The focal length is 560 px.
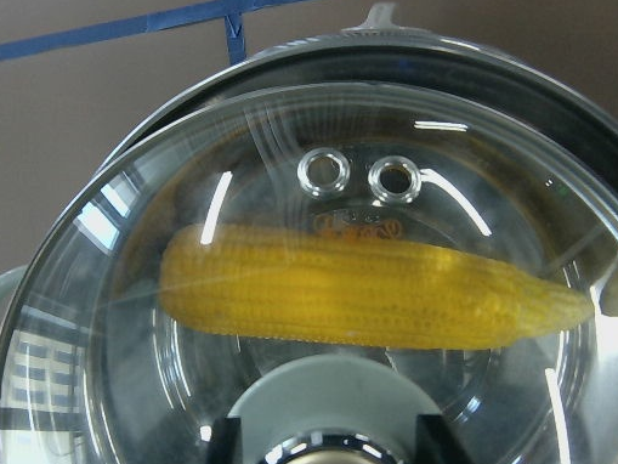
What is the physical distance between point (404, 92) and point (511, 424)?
153 millimetres

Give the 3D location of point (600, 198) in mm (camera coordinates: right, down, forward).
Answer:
(94, -11, 184)

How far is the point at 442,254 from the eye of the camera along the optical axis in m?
0.229

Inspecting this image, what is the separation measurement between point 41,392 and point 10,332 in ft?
0.089

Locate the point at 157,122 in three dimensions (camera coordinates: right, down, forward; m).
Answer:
(-0.050, -0.036, 0.184)

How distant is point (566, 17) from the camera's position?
0.968 ft

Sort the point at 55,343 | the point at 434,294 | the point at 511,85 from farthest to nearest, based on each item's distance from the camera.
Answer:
1. the point at 434,294
2. the point at 55,343
3. the point at 511,85

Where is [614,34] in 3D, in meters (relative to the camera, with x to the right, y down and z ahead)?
(0.157, -0.102, 0.293)

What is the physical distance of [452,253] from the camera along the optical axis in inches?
9.05

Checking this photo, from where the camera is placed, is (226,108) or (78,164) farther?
(78,164)

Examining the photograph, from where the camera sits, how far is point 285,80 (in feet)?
0.602

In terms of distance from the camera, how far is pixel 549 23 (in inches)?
11.67

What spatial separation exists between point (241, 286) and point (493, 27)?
0.194 metres

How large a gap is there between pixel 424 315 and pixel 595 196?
0.247 feet

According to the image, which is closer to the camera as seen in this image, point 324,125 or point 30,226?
point 324,125

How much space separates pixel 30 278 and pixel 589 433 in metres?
0.214

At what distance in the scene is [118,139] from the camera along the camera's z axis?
327mm

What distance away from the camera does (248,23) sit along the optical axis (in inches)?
12.36

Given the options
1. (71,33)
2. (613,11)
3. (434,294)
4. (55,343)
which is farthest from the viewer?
(71,33)

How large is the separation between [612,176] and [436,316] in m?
0.081

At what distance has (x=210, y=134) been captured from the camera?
19.1 centimetres

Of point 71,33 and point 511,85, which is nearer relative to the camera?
point 511,85

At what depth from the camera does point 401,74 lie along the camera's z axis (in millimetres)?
184
